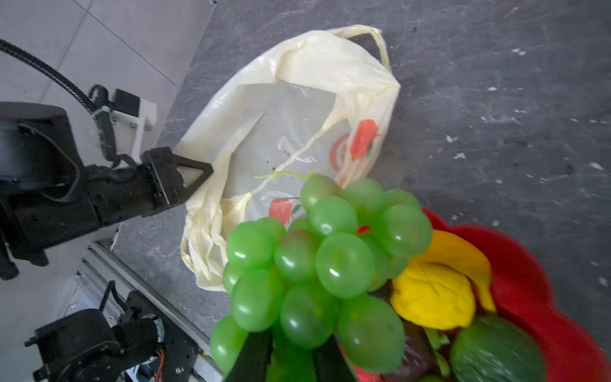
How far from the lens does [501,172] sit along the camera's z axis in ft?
0.802

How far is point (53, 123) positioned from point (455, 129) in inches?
16.30

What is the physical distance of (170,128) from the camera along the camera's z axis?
0.520 meters

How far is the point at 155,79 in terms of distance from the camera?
0.570 meters

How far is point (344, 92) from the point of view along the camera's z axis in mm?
238

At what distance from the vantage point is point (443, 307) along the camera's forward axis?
0.191 meters

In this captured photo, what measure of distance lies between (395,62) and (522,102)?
0.162 m

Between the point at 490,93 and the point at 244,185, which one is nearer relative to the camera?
the point at 490,93

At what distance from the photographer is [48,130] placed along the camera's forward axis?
0.556ft

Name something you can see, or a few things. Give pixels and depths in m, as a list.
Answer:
- red flower-shaped plastic plate (535, 281): 0.181 m
- bumpy green plastic ball (495, 350): 0.175 m
- yellow plastic lemon (433, 294): 0.193 m
- yellow plastic banana (463, 247): 0.192 m
- dark grey marble-look tabletop (495, 99): 0.264 m

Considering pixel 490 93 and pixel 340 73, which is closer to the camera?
pixel 340 73

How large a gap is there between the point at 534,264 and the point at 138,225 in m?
0.622

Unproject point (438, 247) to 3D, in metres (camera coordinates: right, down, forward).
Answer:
(0.133, 0.048, 0.195)

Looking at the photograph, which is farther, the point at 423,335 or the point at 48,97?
the point at 48,97

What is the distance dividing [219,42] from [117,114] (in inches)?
14.65

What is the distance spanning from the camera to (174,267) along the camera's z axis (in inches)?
16.00

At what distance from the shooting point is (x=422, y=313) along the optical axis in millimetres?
195

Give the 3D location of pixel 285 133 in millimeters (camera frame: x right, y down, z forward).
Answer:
(-13, -95, 378)
